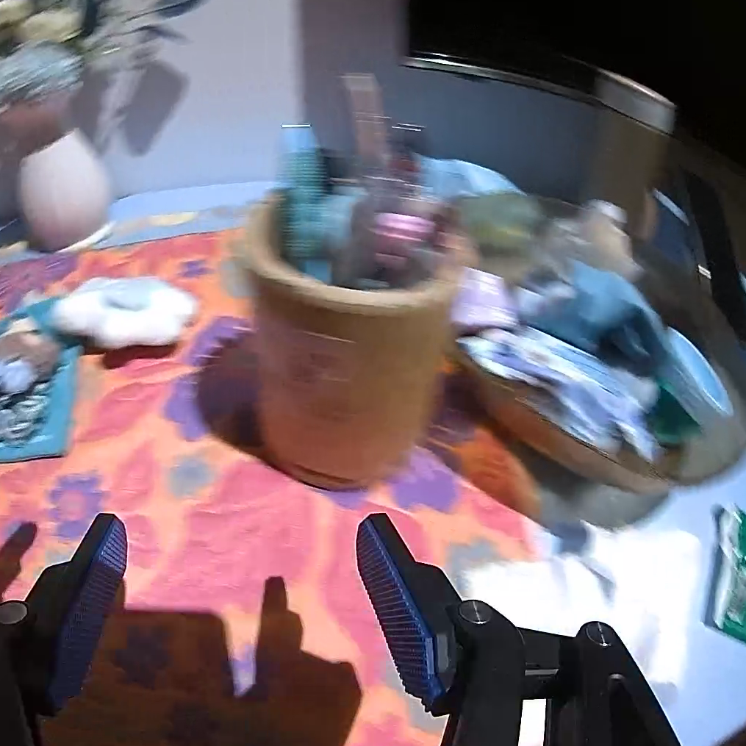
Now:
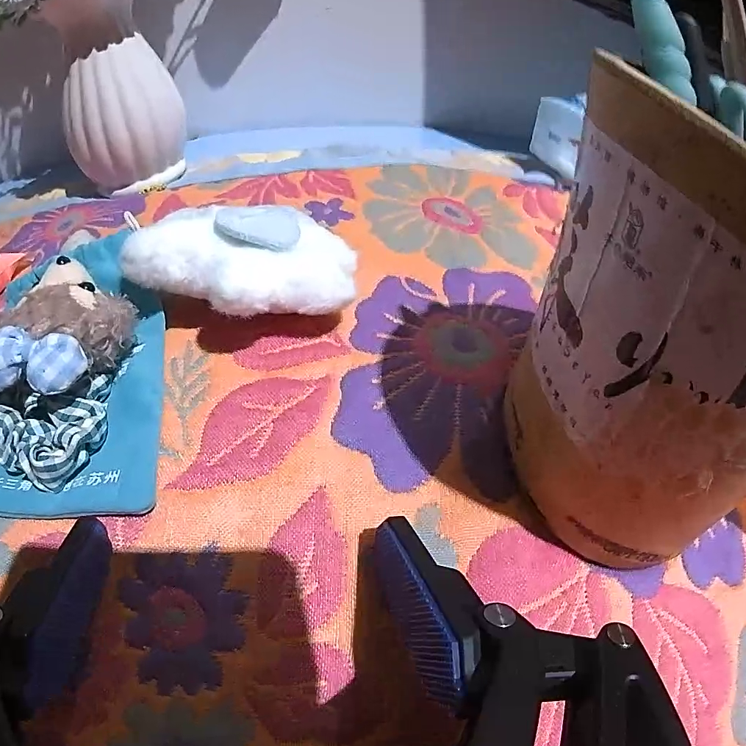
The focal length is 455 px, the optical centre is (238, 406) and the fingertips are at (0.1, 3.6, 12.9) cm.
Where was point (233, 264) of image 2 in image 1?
[110, 320]
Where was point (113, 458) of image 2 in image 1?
[49, 427]
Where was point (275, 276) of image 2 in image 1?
[132, 326]
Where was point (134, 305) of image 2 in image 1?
[62, 342]
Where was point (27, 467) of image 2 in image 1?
[2, 435]
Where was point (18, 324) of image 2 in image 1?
out of view
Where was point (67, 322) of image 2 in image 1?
[24, 354]
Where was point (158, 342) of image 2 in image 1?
[76, 363]
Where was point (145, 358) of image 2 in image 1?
[68, 372]
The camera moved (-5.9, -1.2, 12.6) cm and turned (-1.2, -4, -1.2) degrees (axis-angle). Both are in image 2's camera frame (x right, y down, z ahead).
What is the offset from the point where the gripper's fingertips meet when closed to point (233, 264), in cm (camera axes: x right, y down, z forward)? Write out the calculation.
In image 1: (110, 320)
Lens distortion: too large to triangulate
Depth by eye: about 15.5 cm
Right of the camera: about -0.2 cm
Down from the camera: about -5.0 cm
From the fingertips = (right, down, depth) - fingertips = (-0.2, -5.0, 15.5) - (0.1, 3.6, 12.9) = (-0.3, -8.6, 2.6) cm
Between the fingers? no
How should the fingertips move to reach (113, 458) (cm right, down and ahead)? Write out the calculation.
In image 1: (49, 427)
Lens distortion: small
With the camera's turn undone = (49, 427) rotated by (1.2, 4, 1.2) degrees = (85, 414)
Parallax in y = 414 - 458 = -44 px
Pixels from centre = 414 - 406 = 8 px
Depth = (focal length * move down - pixels from centre * move ahead) / parallax = (455 * (-1.2) - 8 * 12.6) / (-44) = (-546 - 100.8) / (-44) = -646.8 / (-44) = 14.7 cm
Right of the camera: about -4.2 cm
Down from the camera: about 1.7 cm
From the fingertips = (right, down, depth) - fingertips = (-4.2, 1.7, 14.7) - (0.1, 3.6, 12.9) = (-4.3, -1.9, 1.8) cm
Between the fingers? no
